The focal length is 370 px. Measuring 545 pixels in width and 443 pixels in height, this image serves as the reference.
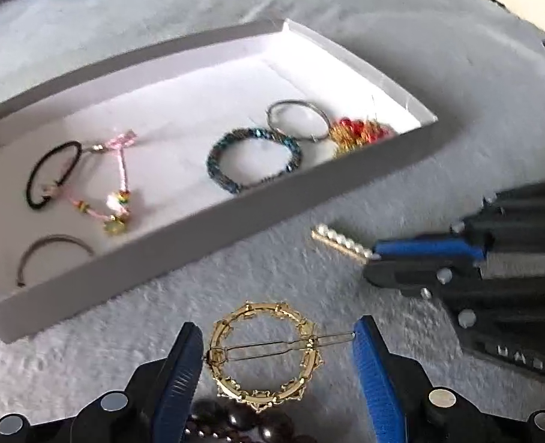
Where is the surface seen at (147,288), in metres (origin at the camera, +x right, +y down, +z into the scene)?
(-0.062, 0.033, 0.176)

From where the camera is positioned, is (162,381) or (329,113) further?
(329,113)

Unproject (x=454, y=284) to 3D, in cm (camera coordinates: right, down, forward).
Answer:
(7.7, 2.6, 14.2)

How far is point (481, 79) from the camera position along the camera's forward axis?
0.365 metres

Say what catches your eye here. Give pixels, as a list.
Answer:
- gold ring-shaped hair clip (264,358)

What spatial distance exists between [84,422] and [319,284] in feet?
0.444

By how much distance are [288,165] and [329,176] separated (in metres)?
0.040

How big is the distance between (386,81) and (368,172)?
90 mm

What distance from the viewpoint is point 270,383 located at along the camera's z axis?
0.491ft

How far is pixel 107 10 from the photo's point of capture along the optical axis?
449 mm

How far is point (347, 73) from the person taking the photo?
0.287 meters

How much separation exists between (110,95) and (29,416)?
24.9 cm

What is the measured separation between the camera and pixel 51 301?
14.3 cm

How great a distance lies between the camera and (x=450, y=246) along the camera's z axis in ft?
0.537

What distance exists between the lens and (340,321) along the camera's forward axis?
170mm

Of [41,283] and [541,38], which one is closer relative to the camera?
[41,283]

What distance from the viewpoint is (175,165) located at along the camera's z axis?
0.230 metres

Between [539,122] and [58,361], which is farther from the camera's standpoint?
[539,122]
